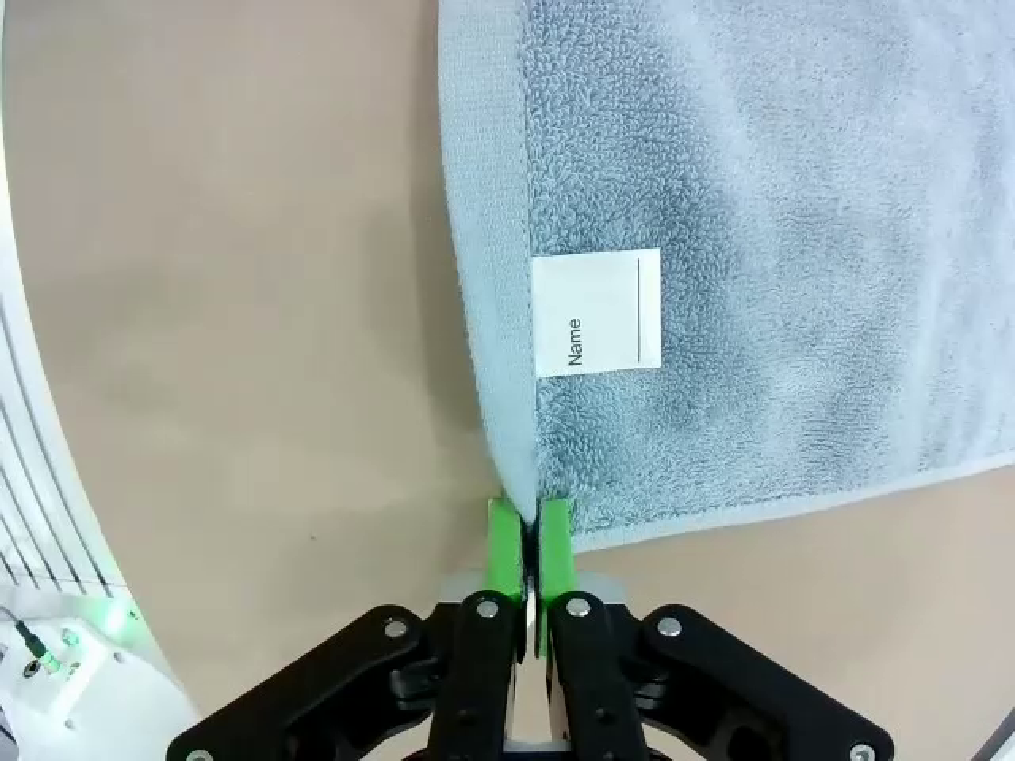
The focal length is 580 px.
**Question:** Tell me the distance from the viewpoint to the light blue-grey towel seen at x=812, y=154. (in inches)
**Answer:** 5.0 in

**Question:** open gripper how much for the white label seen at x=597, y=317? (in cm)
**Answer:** 3.2 cm

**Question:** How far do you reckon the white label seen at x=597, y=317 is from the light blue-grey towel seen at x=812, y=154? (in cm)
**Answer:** 7.4 cm

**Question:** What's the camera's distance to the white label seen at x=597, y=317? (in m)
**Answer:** 0.139 m

